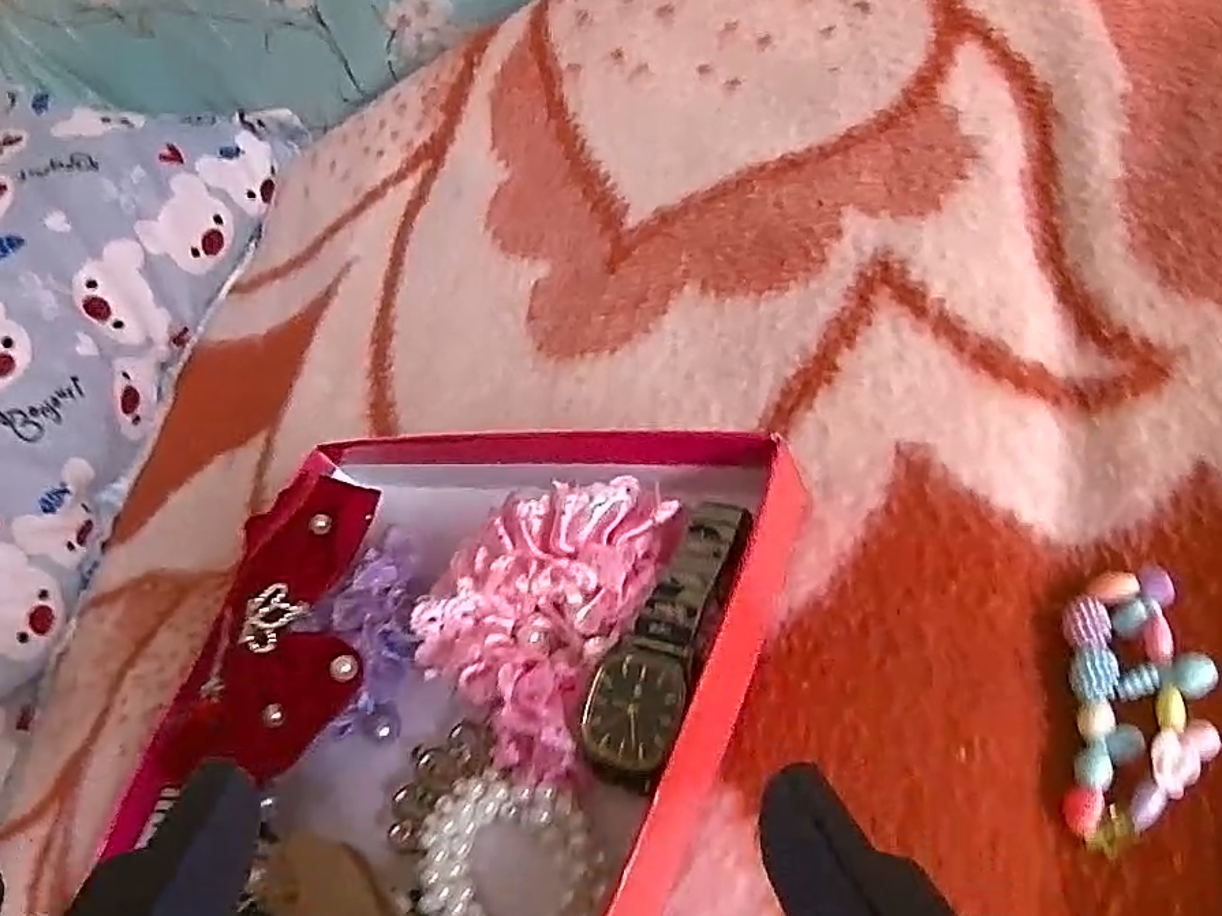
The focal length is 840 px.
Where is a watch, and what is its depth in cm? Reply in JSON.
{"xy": [639, 687], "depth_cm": 20.0}
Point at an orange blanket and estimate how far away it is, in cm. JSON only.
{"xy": [1125, 206], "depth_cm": 20.0}
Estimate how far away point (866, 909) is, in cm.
7.6
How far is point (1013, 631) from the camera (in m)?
0.180
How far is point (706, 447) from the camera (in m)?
0.231
